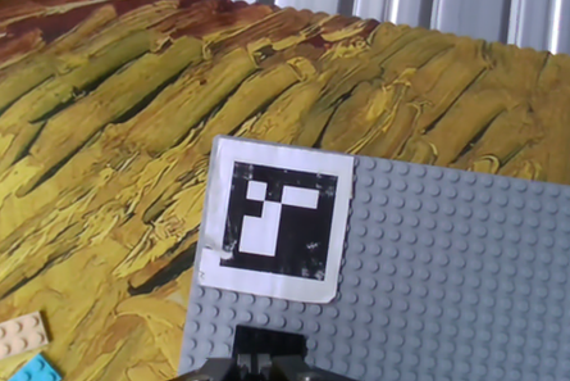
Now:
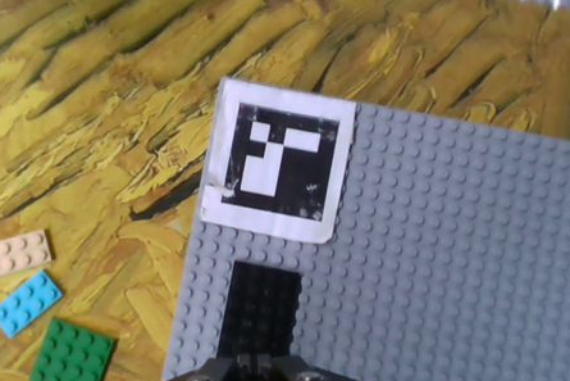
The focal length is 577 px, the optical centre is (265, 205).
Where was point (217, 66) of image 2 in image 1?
[211, 131]
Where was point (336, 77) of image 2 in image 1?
[333, 137]
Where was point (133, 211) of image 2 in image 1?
[132, 285]
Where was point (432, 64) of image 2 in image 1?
[431, 120]
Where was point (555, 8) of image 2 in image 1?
[552, 55]
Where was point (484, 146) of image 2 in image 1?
[487, 196]
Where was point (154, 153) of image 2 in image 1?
[150, 224]
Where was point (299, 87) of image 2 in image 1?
[295, 144]
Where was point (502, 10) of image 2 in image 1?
[499, 60]
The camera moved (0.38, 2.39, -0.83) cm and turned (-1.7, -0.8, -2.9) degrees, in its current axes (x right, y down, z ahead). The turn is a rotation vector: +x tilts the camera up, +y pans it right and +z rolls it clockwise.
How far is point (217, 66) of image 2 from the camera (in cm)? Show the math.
Match in image 1: (211, 131)
Lens distortion: small
Without the rotation = (211, 131) rotated by (1.7, 0.8, 2.9) degrees = (223, 111)
Parallax in y = 111 - 66 = 45 px
Pixels from centre = 111 - 205 = -94 px
Depth = (focal length * move down - pixels from centre * move ahead) / parallax = (577 * 2.39 - (-94) * (-0.83)) / 45 = (1379.03 - 78.02) / 45 = 1301.01 / 45 = 28.9 cm
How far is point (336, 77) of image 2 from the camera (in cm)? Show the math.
Match in image 1: (333, 137)
Lens distortion: small
Without the rotation = (333, 137) rotated by (1.7, 0.8, 2.9) degrees = (345, 123)
Parallax in y = 123 - 77 = 46 px
Pixels from centre = 123 - 205 = -82 px
Depth = (focal length * move down - pixels from centre * move ahead) / parallax = (577 * 2.39 - (-82) * (-0.83)) / 46 = (1379.03 - 68.06) / 46 = 1310.97 / 46 = 28.5 cm
